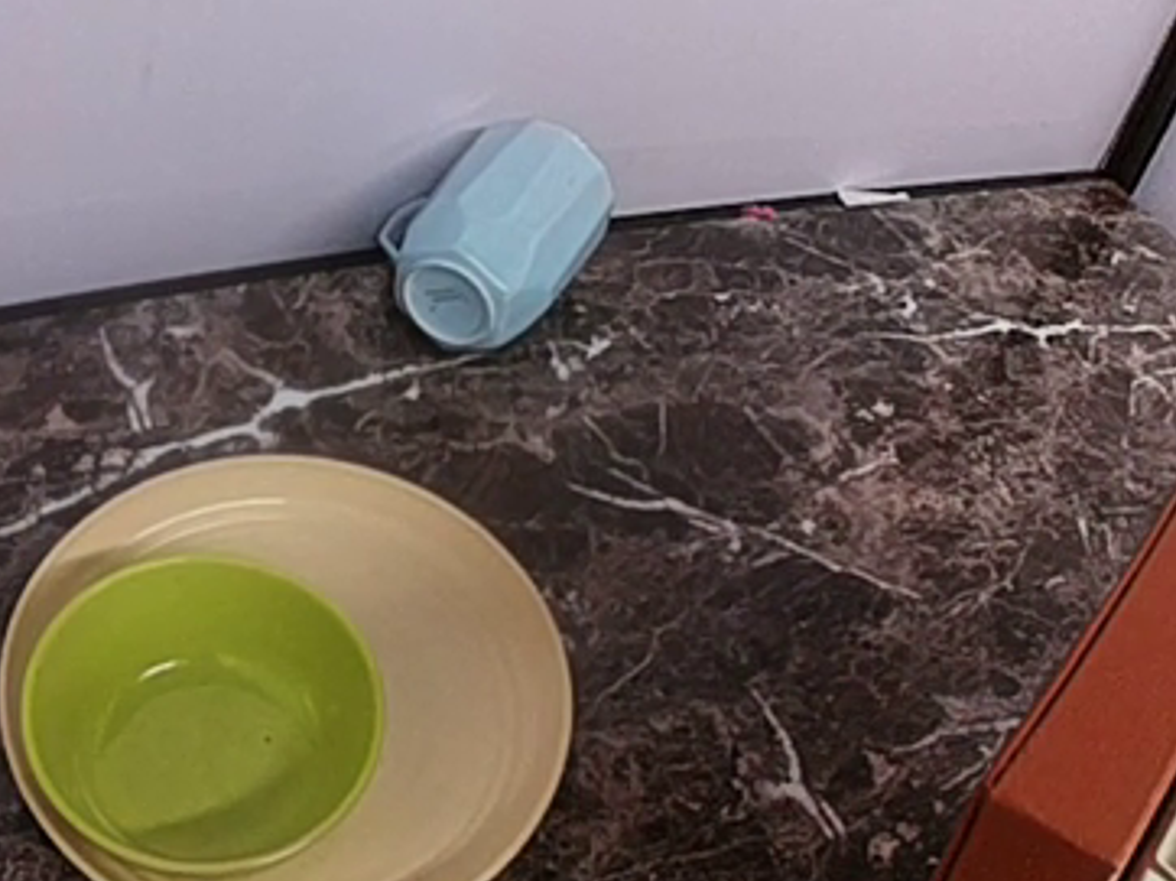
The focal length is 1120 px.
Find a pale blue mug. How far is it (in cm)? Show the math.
Position in the image: (492, 245)
Endpoints: (446, 179), (560, 294)
Apparent size = √((560 − 446)² + (294 − 179)²) = 162 px
Actual size ≈ 7.6 cm
Distance = focal length × actual size / apparent size = 1120 × 7.6 / 162 = 52.5 cm
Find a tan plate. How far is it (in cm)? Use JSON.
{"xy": [456, 619], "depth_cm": 41.7}
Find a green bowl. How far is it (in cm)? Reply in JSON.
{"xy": [203, 723], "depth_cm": 36.1}
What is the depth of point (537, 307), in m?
0.521
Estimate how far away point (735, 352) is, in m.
0.580
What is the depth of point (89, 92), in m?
0.482
